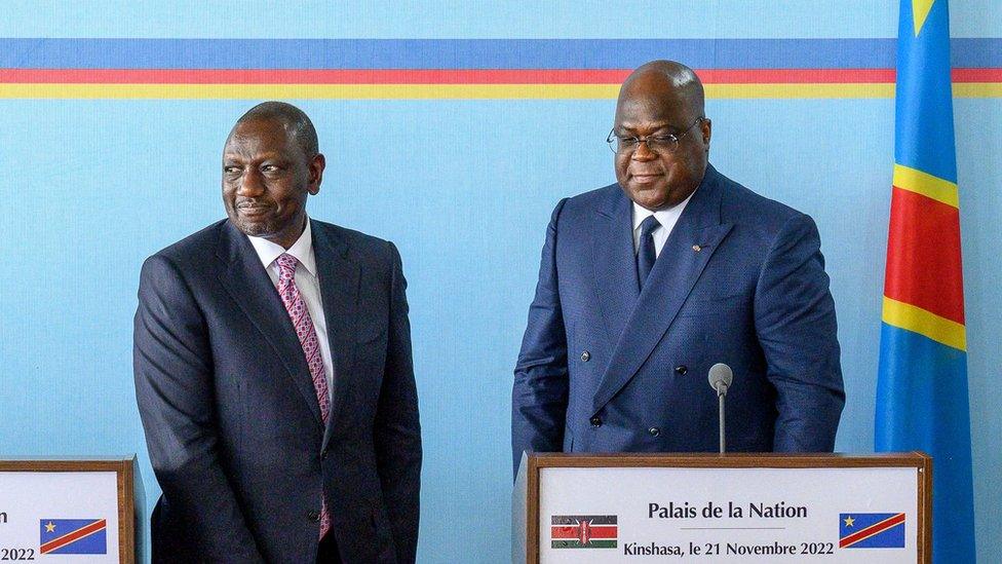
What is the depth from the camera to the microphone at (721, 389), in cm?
343.3
